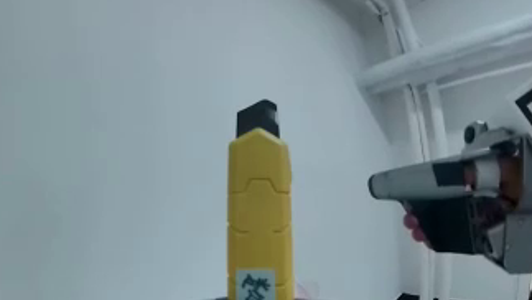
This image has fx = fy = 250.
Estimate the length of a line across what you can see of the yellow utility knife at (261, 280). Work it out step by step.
True size ≈ 2.5 cm
Edge pixels: (230, 283), (292, 278)
Size in pixels = √((292 - 230)² + (283 - 278)²) = 62 px
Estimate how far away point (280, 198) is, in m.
0.101
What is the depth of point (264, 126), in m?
0.111
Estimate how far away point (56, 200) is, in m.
0.281
